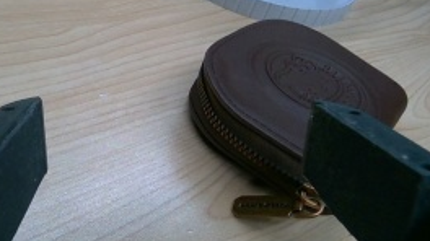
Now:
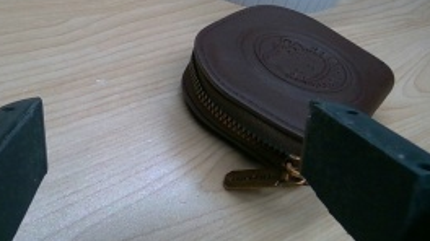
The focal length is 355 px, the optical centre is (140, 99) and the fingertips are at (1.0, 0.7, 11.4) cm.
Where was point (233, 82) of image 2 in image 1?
[244, 103]
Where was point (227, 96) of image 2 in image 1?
[237, 118]
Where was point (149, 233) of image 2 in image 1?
out of view
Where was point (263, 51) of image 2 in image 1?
[274, 69]
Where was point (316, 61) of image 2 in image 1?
[329, 81]
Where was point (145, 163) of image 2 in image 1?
[150, 186]
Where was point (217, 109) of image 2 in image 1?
[227, 132]
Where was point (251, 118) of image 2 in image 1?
[263, 142]
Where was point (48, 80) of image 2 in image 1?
[48, 94]
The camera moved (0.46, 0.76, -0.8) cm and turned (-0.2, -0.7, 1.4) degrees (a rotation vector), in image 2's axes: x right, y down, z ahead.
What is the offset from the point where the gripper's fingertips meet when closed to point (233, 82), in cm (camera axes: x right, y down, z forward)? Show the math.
Same point in image 1: (244, 103)
Lens distortion: small
Corrected for the turn = (244, 103) rotated by (0.2, 0.7, -1.4) degrees = (249, 99)
Shift in y = 99 - 82 = 17 px
Pixels from centre = 99 - 99 = 0 px
Depth = (focal length × move down - pixels from centre × move ahead) / shift = (355 × 0.76 - 0 × (-0.8)) / 17 = (269.8 - 0) / 17 = 269.8 / 17 = 15.9 cm
Right of the camera = (x - centre x) × depth / focal length = (233 - 140) × 15.9 / 355 = 4.2 cm
Down from the camera = (y - centre y) × depth / focal length = (82 - 99) × 15.9 / 355 = -0.8 cm
From the fingertips = (right, down, depth) - fingertips = (4.2, -0.8, 15.9) - (1.0, 0.7, 11.4) = (3.2, -1.5, 4.5) cm
Between the fingers? no
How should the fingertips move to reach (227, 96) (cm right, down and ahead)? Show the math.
Same point in image 1: (237, 118)
Lens distortion: small
Corrected for the turn = (237, 118) rotated by (0.2, 0.7, -1.4) degrees = (242, 114)
Shift in y = 114 - 96 = 18 px
Pixels from centre = 114 - 99 = 15 px
Depth = (focal length × move down - pixels from centre × move ahead) / shift = (355 × 0.76 - 15 × (-0.8)) / 18 = (269.8 - (-12)) / 18 = 281.8 / 18 = 15.7 cm
Right of the camera = (x - centre x) × depth / focal length = (227 - 140) × 15.7 / 355 = 3.8 cm
Down from the camera = (y - centre y) × depth / focal length = (96 - 99) × 15.7 / 355 = -0.1 cm
From the fingertips = (right, down, depth) - fingertips = (3.8, -0.1, 15.7) - (1.0, 0.7, 11.4) = (2.8, -0.8, 4.3) cm
Between the fingers? no
